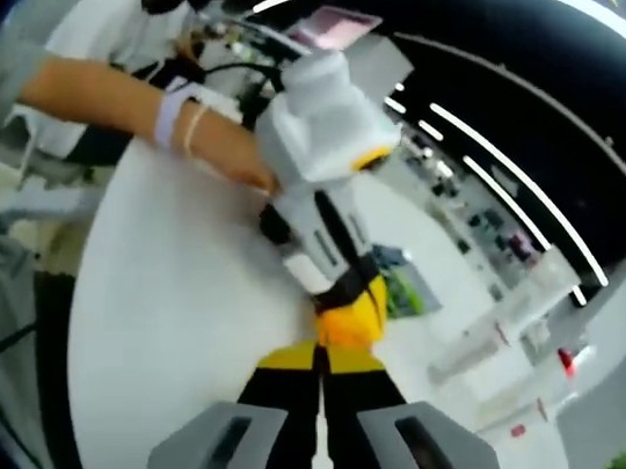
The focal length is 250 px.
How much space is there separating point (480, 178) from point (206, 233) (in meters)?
5.08

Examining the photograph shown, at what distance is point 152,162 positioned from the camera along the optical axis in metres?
0.18

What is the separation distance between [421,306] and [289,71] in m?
0.31

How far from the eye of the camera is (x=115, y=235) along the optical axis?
0.11 m

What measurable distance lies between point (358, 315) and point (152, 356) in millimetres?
134

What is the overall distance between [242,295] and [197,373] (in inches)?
2.44

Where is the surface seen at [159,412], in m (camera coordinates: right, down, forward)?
(-0.069, 0.078, 0.071)

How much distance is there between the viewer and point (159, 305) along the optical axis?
11.0cm

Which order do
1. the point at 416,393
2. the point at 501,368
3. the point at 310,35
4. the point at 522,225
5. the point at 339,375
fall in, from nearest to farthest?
the point at 339,375 → the point at 416,393 → the point at 501,368 → the point at 310,35 → the point at 522,225

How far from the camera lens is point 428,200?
265.7 centimetres

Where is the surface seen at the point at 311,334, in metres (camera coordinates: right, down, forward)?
(-0.002, 0.070, 0.163)

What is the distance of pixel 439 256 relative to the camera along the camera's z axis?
60.0cm

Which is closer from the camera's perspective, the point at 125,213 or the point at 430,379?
the point at 125,213

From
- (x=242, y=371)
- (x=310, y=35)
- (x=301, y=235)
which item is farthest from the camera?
(x=310, y=35)

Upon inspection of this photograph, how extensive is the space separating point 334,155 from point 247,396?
4.54 inches

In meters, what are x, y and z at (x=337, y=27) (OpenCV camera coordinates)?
(0.073, -0.697, 0.604)

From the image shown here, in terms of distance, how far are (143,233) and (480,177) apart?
512.6cm

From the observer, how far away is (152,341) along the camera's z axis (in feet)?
0.31

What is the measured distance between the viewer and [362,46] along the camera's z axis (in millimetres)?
3339

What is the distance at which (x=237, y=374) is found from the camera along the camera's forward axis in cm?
11.0

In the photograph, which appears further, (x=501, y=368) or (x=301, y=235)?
(x=501, y=368)

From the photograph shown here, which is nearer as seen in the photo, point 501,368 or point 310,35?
point 501,368

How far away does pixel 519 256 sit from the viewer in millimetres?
3387
